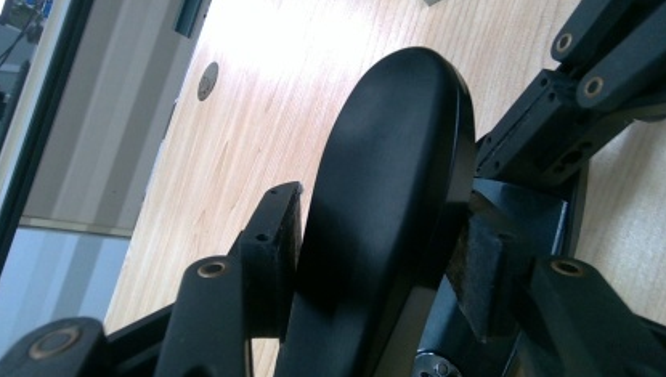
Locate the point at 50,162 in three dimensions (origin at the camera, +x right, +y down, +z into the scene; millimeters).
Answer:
(-938, -85, 1151)

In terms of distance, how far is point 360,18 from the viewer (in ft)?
0.803

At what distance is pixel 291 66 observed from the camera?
0.293 meters

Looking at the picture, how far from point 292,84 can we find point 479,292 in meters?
0.247

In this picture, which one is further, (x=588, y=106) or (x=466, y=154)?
(x=588, y=106)

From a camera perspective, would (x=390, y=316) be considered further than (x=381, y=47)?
No

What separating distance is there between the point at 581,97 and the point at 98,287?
5.097 ft

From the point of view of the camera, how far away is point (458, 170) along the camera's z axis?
67 millimetres

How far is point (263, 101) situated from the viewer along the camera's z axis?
1.021 ft

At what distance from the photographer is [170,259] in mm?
377

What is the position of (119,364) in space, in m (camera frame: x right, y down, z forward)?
(-0.036, 0.030, 0.059)

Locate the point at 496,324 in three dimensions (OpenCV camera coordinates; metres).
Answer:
(0.033, 0.027, 0.069)

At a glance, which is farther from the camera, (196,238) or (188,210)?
(188,210)

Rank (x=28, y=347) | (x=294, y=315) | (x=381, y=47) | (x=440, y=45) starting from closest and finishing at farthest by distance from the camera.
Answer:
(x=28, y=347) → (x=294, y=315) → (x=440, y=45) → (x=381, y=47)

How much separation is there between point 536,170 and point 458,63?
90mm

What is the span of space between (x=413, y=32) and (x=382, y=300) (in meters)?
0.186

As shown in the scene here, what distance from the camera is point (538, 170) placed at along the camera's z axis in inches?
4.49

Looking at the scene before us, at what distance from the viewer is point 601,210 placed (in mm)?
126

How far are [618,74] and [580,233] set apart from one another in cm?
6.8

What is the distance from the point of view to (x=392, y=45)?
0.217m

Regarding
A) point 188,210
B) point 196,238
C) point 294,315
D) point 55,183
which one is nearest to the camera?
point 294,315

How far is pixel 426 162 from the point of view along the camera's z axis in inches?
2.55

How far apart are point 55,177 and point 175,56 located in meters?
0.615
